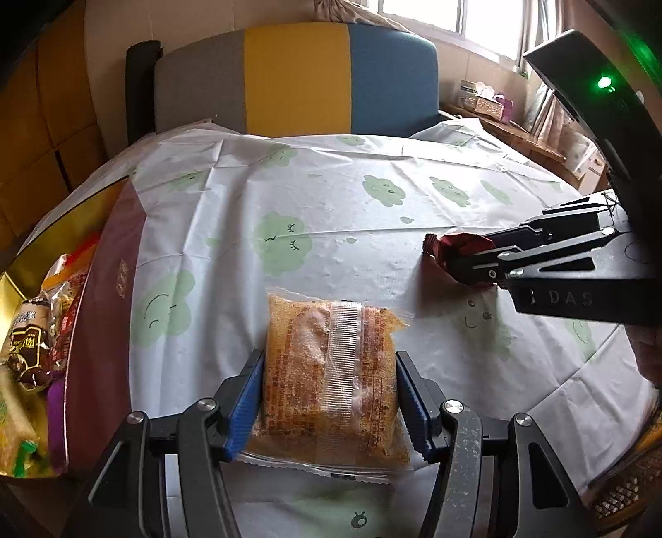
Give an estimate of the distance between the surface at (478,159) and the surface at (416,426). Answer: 48.9 centimetres
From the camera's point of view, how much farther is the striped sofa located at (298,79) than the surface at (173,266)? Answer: 48.5 centimetres
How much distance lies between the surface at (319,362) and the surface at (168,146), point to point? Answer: 49.0 centimetres
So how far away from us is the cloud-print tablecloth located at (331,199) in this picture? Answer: 22.9 centimetres
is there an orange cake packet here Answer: Yes
